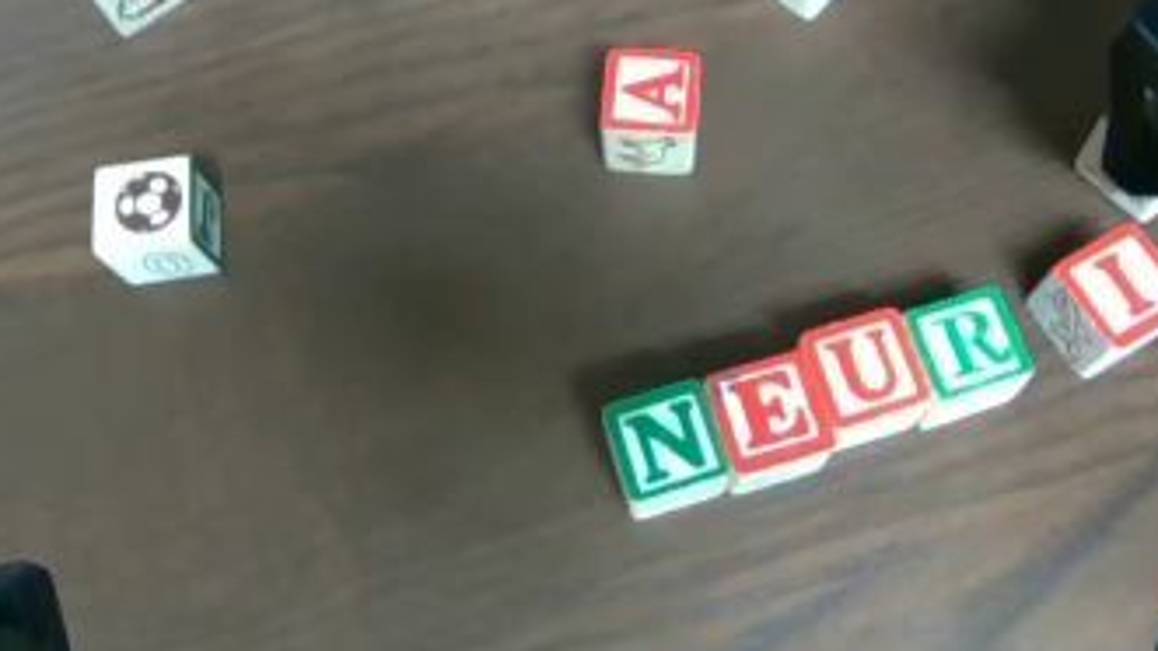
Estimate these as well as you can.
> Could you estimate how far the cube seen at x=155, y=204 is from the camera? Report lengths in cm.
35.0 cm
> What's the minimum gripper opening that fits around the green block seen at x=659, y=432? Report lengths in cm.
2.8 cm
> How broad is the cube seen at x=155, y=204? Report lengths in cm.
3.7 cm
